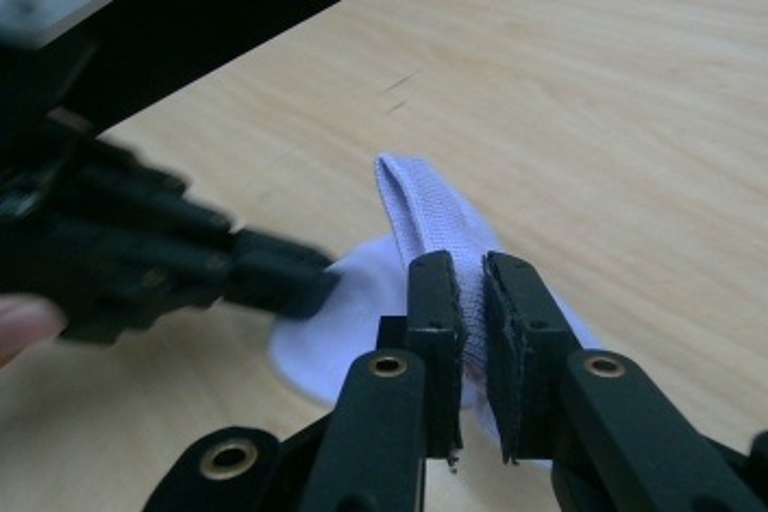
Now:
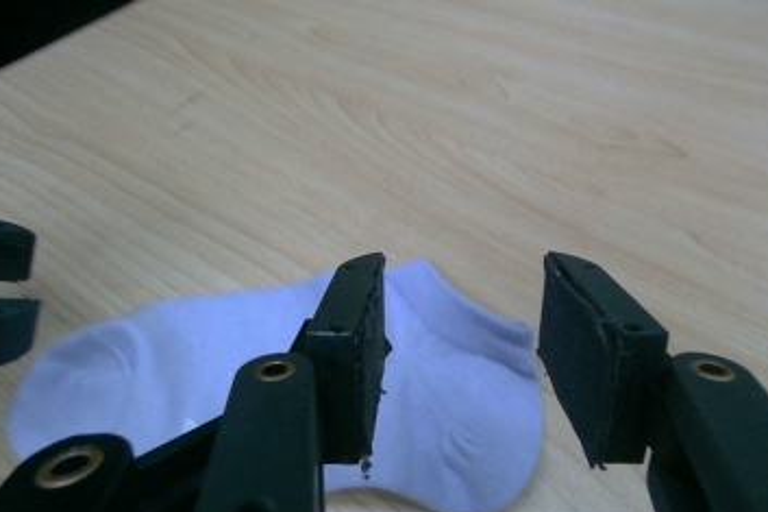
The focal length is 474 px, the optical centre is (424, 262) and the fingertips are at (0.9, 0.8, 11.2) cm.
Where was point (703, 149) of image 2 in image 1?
out of view
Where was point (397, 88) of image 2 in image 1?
[601, 76]
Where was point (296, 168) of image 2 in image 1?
[509, 146]
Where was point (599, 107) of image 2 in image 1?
out of view
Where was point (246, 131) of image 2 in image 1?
[455, 111]
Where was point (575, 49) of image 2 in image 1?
out of view
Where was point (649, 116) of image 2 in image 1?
out of view
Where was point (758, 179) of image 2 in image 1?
out of view
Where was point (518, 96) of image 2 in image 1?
[739, 86]
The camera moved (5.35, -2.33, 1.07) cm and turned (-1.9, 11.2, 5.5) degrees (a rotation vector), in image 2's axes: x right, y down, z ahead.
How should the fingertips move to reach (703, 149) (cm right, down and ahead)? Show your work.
In image 1: out of view, so can't triangulate
Estimated depth ≈ 22.8 cm
Right of the camera ≈ 13.6 cm
Down from the camera ≈ -5.5 cm
From the fingertips = (right, down, depth) − fingertips = (13.6, -5.5, 22.8) − (0.9, 0.8, 11.2) = (12.7, -6.3, 11.6) cm
If I closed now, would that point be between the fingertips? no
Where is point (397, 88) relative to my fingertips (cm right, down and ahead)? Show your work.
In image 1: (601, 76)
Lens distortion: small
Corrected for the turn = (601, 76) rotated by (1.9, -11.2, -5.5) degrees = (485, 56)
Shift in x = 485 − 397 = 88 px
Pixels from centre = 485 − 424 = 61 px
Depth = (focal length × move right − pixels from centre × move ahead) / shift = (474 × 5.35 − 61 × 1.07) / 88 = (2535.9 − 65.27) / 88 = 2470.63 / 88 = 28.1 cm
Right of the camera = (x − centre x) × depth / focal length = (397 − 424) × 28.1 / 474 = -1.6 cm
Down from the camera = (y − centre y) × depth / focal length = (88 − 262) × 28.1 / 474 = -10.3 cm
From the fingertips = (right, down, depth) − fingertips = (-1.6, -10.3, 28.1) − (0.9, 0.8, 11.2) = (-2.5, -11.1, 16.9) cm
If I closed now, would that point be between the fingertips? no
